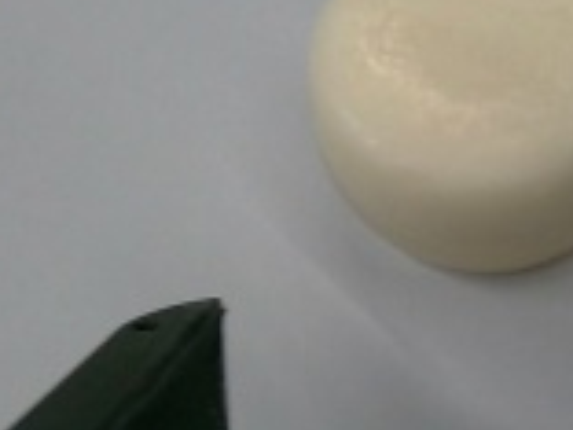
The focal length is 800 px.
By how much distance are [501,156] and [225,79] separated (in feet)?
0.262

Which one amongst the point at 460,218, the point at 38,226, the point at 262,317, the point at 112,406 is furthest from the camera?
the point at 38,226

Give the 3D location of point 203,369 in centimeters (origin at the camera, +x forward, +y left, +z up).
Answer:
(8.8, 0.9, -1.7)

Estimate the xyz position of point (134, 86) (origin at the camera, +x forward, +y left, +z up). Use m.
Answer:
(0.195, 0.033, 0.029)

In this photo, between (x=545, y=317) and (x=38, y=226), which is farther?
(x=38, y=226)

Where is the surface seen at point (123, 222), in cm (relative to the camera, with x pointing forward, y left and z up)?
(17.9, 3.4, -0.2)

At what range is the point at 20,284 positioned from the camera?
179 millimetres

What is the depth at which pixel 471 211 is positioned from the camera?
13.2 cm

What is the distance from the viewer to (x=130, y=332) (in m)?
0.089

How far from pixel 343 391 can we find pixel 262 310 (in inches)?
0.94

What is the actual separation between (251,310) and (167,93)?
58 millimetres

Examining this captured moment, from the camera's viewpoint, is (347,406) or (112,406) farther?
(347,406)

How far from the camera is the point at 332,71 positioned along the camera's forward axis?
0.469ft

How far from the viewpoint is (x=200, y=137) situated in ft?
0.602

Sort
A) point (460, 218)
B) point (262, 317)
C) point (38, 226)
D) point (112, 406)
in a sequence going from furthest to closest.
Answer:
point (38, 226)
point (262, 317)
point (460, 218)
point (112, 406)

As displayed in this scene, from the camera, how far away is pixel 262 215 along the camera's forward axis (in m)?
0.171

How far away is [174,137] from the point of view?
0.185m

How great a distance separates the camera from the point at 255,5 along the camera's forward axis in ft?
0.643

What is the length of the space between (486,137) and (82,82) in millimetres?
106

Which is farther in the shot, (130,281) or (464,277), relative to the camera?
(130,281)

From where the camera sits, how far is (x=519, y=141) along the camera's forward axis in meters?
0.128

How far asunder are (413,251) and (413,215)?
1.4cm

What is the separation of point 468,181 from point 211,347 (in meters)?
0.059
